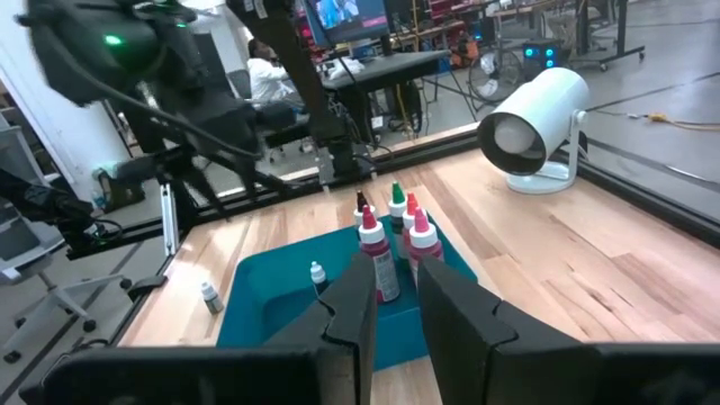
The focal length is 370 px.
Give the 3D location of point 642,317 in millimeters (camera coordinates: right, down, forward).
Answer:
(261, 105, 334)

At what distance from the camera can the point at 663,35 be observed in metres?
4.41

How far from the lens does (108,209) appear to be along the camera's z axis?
12.548 feet

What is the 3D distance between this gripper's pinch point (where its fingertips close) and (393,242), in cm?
38.7

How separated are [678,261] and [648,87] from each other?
3.75 m

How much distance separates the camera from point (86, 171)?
3.69m

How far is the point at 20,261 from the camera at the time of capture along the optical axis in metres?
1.89

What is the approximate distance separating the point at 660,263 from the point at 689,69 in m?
4.14

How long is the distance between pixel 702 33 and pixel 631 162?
3191 mm

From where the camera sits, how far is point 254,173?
40.6 cm

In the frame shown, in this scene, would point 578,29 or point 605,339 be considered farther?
point 578,29

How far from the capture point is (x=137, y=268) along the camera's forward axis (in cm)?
263.7

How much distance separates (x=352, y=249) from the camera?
490 mm

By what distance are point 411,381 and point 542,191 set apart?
0.38 m

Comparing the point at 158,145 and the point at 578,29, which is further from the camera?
the point at 578,29

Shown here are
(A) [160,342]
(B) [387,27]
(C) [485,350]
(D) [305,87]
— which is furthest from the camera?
(B) [387,27]

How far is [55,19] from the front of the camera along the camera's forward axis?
0.828 feet

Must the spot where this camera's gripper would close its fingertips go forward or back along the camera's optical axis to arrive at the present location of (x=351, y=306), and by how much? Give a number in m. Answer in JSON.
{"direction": "back", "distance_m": 0.037}

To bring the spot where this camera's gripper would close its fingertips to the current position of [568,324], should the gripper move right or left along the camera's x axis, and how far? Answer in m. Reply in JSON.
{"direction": "right", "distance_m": 0.189}

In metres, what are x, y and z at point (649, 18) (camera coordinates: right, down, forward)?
(3.565, -2.291, 4.460)

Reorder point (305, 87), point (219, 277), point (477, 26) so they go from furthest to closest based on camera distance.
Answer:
1. point (477, 26)
2. point (305, 87)
3. point (219, 277)

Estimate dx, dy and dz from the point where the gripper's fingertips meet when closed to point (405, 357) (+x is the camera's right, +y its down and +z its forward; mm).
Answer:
(33, 129, 241)

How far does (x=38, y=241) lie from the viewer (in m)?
2.00

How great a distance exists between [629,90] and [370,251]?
3864mm

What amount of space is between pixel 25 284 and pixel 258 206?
125.83 inches

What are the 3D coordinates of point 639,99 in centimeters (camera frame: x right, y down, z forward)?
(243.7, -91.5, 315.6)
